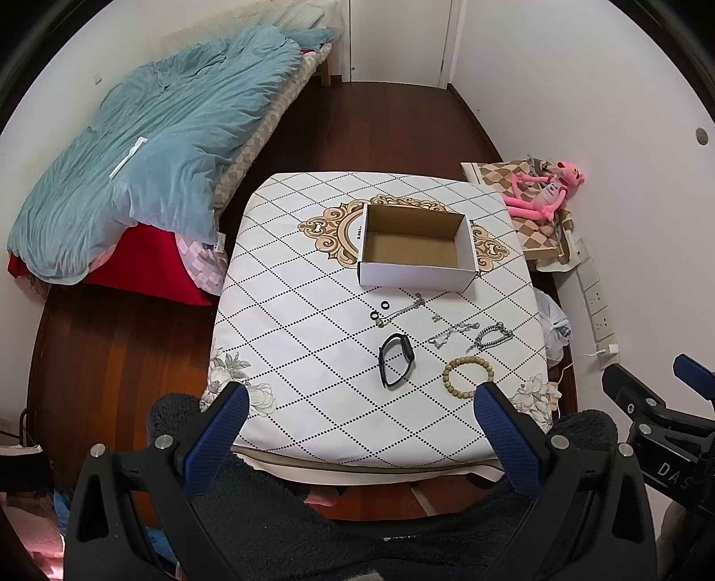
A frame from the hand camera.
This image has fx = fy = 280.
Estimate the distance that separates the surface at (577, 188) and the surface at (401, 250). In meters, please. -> It's about 0.773 meters.
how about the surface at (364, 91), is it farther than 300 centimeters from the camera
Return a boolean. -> False
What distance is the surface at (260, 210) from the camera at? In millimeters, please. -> Maybe 520 millimeters.
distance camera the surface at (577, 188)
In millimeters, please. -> Close to 666 millimeters.
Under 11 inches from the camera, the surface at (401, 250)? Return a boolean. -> False
